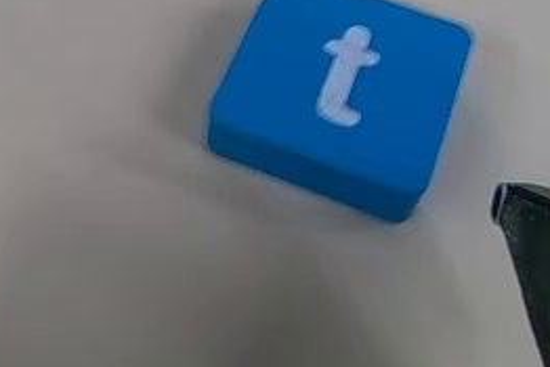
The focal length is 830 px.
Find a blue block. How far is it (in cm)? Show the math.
Location: (339, 89)
Endpoints: (233, 59), (447, 129)
Size in pixels = √((447 - 233)² + (129 - 59)²) = 225 px
Physical size ≈ 3.4 cm
Depth = focal length × physical size / size in pixels = 830 × 3.4 / 225 = 12.5 cm
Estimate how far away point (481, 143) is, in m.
0.141
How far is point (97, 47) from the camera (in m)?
0.151
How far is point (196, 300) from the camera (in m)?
0.125
